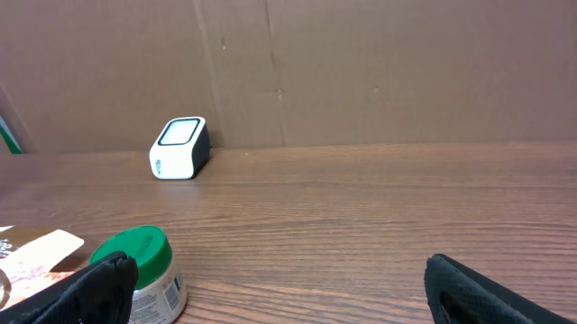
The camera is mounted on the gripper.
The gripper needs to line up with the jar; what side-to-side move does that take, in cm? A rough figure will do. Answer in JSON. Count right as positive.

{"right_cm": -12}

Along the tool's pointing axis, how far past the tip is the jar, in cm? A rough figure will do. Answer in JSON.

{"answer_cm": 12}

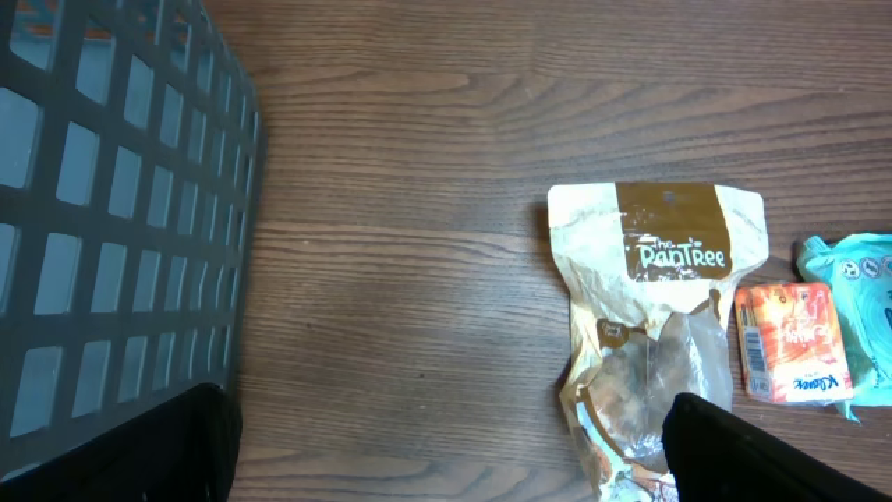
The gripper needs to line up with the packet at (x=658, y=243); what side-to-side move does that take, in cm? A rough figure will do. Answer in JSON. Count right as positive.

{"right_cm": 13}

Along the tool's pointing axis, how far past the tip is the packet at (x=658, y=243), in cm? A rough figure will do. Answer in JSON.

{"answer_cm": 18}

